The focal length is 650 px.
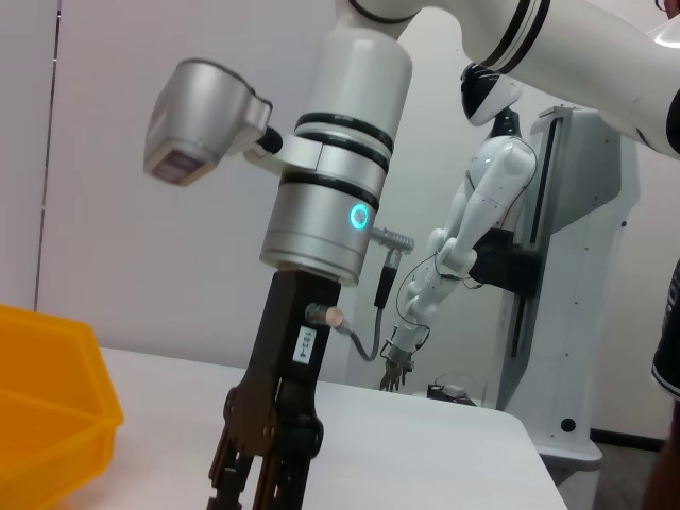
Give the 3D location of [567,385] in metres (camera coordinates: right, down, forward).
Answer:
(0.705, 0.383, 1.959)

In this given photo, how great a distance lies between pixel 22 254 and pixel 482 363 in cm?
220.1

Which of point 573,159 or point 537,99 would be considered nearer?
point 573,159

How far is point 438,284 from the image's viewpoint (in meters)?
1.90

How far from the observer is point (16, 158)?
74.7cm

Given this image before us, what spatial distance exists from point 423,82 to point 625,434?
1.71 m

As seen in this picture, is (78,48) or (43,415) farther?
(78,48)

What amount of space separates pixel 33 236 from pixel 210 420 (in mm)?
363

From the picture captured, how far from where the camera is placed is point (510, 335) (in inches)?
78.96

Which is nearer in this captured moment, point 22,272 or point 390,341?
point 22,272

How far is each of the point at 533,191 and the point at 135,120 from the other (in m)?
1.48

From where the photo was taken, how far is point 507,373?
2.02 m

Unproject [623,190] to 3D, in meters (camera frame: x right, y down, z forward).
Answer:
(0.843, -0.196, 1.899)

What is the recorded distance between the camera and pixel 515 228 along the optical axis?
6.704 feet

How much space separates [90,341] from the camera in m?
0.45

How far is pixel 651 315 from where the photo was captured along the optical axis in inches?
106.64

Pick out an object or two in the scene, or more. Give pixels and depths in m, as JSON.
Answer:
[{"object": "stand", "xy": [566, 255], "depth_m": 1.929}]

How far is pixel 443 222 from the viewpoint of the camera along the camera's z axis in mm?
2612
